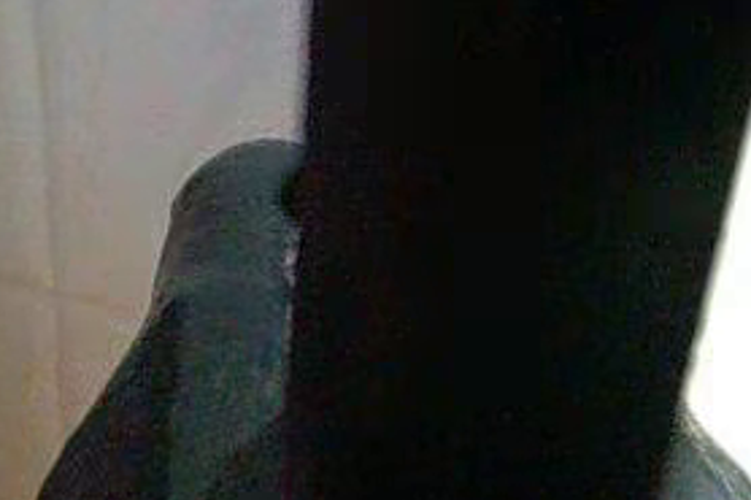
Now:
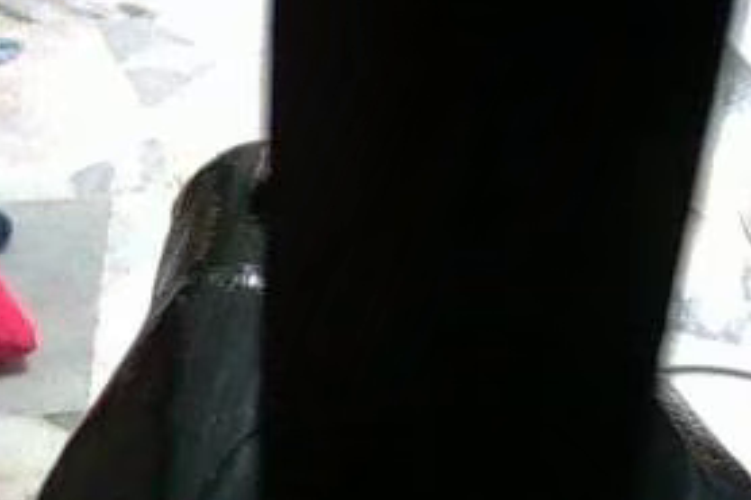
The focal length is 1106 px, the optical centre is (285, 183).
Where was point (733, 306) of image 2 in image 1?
out of view
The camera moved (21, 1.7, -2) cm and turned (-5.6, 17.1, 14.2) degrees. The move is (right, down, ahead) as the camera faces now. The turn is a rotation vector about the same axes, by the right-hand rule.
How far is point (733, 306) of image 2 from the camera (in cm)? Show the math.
Match in image 1: out of view, so can't triangulate
Depth by eye ≈ 117.0 cm
